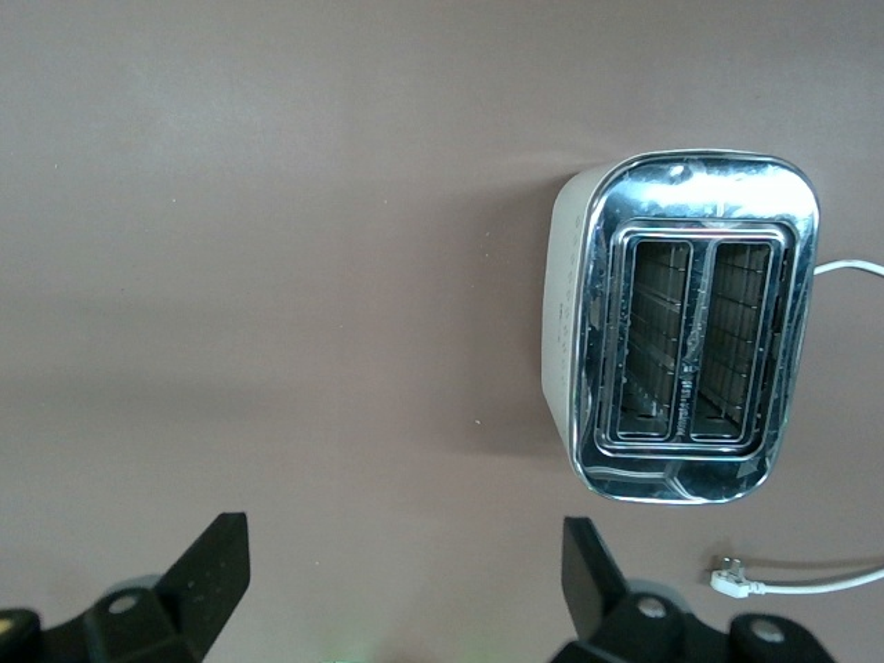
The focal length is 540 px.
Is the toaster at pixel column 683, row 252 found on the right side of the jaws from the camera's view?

yes

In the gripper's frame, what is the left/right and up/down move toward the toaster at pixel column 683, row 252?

Go 174 millimetres to the right and 92 millimetres up.

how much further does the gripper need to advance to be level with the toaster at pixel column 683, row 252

Looks like 208 millimetres.

